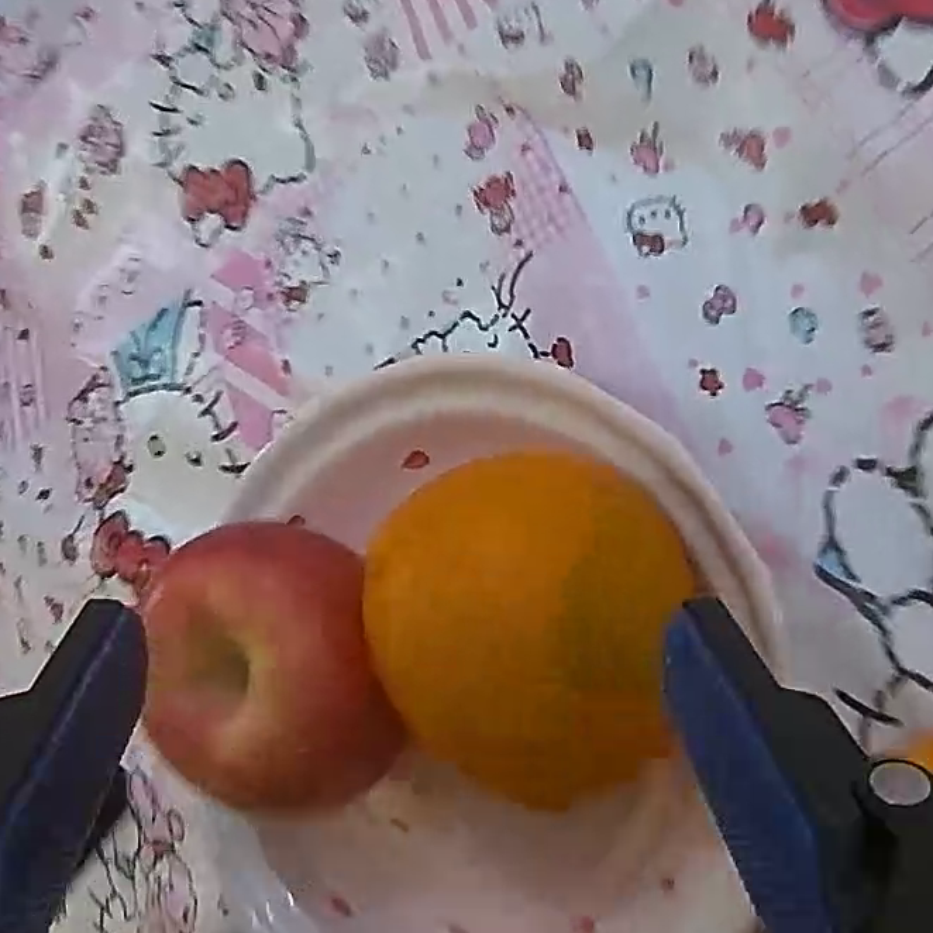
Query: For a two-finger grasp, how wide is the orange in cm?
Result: It's about 7.2 cm across.
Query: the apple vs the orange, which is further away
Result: The apple sits farther back.
